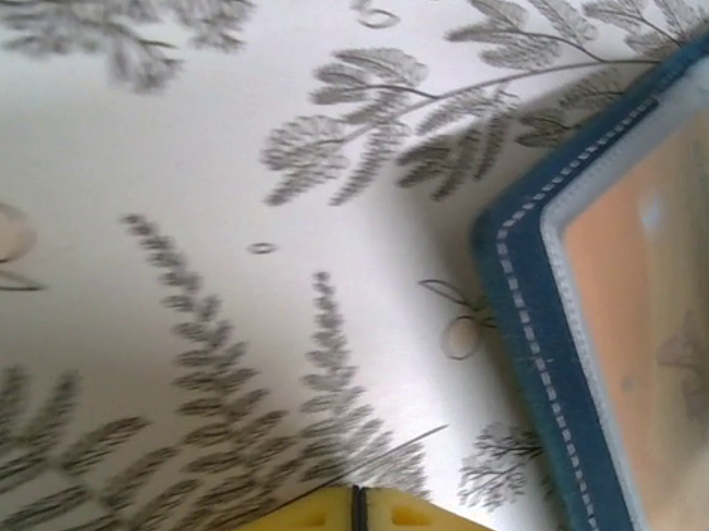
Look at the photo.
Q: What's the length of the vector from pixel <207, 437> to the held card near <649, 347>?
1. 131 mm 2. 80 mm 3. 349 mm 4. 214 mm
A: 2
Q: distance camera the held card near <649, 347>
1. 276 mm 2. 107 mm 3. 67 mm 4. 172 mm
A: 2
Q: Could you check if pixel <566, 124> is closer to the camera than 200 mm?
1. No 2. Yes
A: 2
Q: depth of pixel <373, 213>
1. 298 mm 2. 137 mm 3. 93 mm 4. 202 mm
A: 3
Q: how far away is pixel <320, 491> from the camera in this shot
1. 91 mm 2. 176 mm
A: 1
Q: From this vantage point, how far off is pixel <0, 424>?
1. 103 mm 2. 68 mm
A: 2
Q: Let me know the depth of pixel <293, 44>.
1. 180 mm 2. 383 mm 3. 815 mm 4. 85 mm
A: 4
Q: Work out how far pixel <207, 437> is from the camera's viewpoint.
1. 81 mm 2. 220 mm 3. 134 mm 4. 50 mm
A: 1
